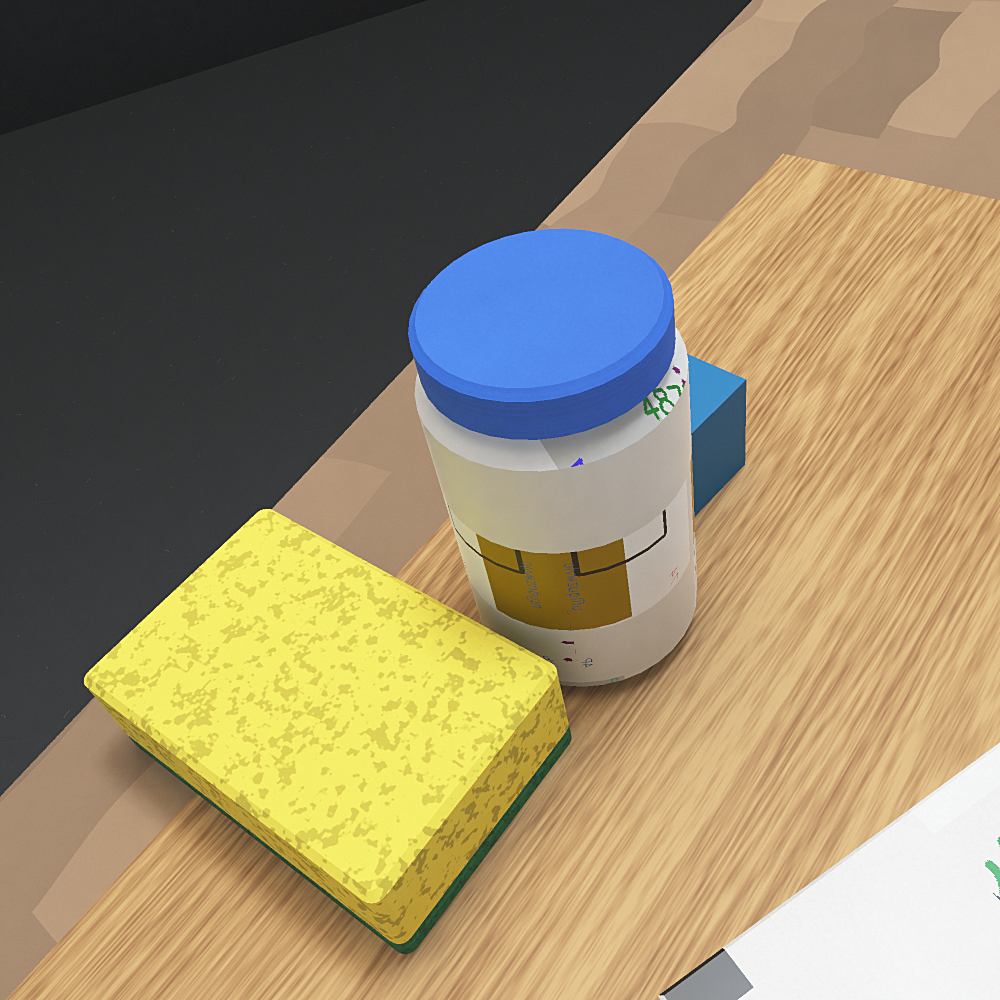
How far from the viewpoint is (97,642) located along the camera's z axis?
1398 mm

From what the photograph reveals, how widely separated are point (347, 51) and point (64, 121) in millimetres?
679

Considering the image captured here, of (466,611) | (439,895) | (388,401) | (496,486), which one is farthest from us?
(388,401)

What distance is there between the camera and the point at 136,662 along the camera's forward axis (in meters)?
0.28

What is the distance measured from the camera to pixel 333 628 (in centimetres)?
28.0

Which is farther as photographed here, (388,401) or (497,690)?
(388,401)

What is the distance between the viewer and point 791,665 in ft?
0.96

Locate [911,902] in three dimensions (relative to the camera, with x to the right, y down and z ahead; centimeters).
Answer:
(7.6, 7.4, 19.5)

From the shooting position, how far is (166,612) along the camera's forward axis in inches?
11.56

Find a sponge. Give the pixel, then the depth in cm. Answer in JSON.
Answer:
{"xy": [339, 719], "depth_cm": 26.1}

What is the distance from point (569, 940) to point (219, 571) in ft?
0.45

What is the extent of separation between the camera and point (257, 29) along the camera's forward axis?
249.8 centimetres

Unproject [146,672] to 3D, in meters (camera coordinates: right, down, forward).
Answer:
(-0.094, 0.046, 0.281)

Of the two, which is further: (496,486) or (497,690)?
(497,690)

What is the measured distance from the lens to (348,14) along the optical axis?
254.3 cm

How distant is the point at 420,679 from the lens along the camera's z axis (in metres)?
0.27

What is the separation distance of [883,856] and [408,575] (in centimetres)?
17.4

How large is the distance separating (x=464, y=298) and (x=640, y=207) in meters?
0.23
